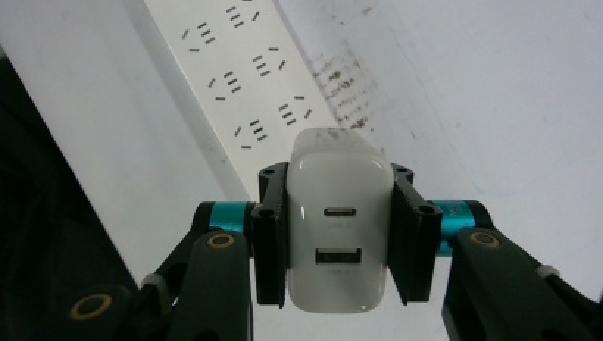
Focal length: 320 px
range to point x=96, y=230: 38 cm
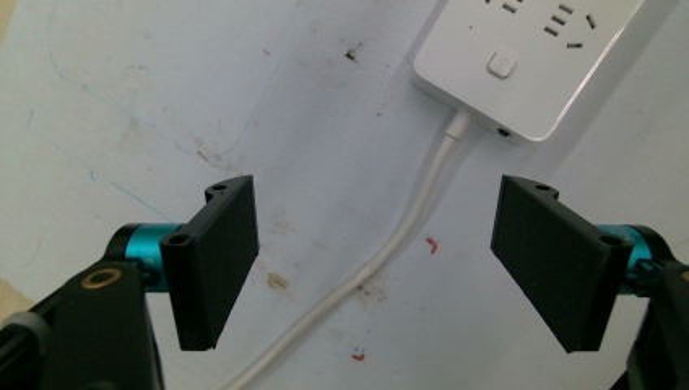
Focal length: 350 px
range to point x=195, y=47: 25 cm
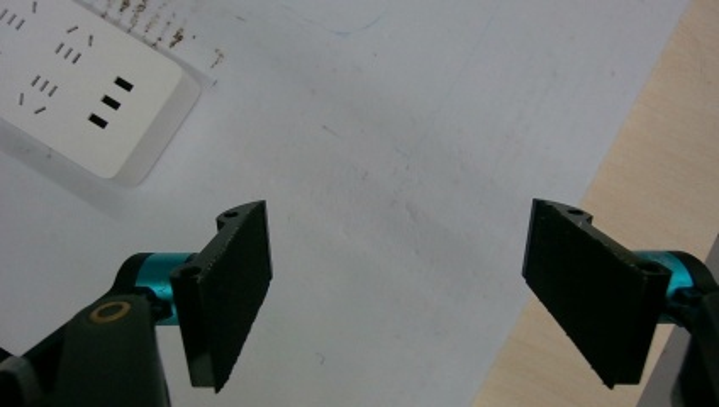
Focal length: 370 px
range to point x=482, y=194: 26 cm
